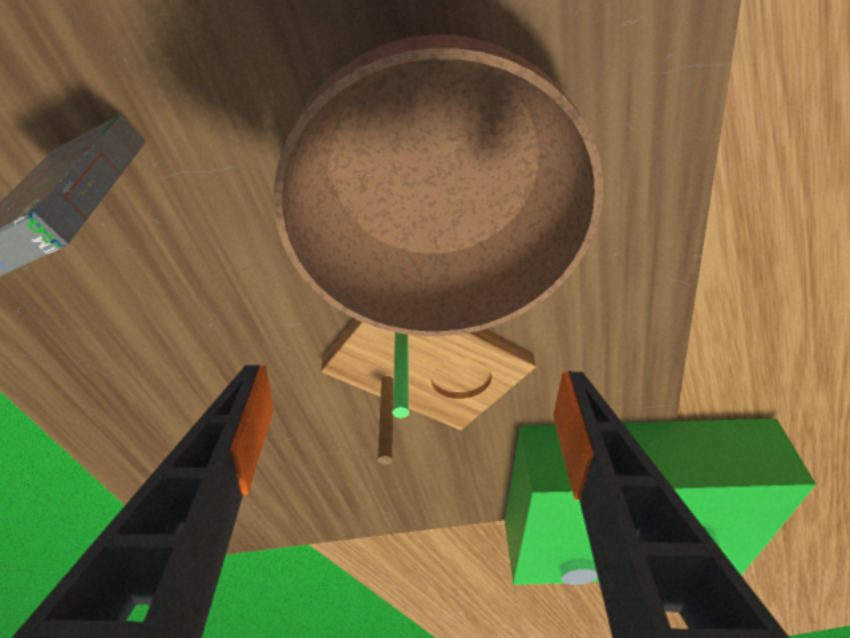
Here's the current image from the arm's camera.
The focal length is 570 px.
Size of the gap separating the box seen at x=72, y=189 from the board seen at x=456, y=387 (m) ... 0.10 metres
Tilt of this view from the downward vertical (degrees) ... 42 degrees
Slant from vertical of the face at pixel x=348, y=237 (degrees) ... 36 degrees
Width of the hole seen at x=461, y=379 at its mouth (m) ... 0.03 metres
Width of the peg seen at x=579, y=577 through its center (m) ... 0.02 metres
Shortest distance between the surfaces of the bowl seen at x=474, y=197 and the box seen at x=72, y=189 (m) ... 0.05 metres
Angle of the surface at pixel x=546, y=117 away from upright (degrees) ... 34 degrees
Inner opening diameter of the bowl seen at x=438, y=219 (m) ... 0.09 metres
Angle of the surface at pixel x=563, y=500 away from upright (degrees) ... 90 degrees
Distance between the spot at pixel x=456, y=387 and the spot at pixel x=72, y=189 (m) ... 0.18 metres
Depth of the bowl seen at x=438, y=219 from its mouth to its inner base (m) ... 0.03 metres
